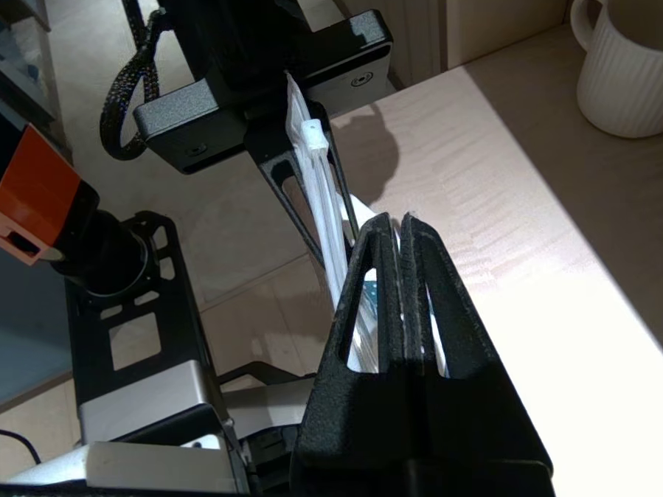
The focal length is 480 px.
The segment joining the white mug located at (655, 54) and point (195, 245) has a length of 123.6 cm.
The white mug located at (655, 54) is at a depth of 30.5 cm.
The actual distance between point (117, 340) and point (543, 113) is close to 52.4 cm.
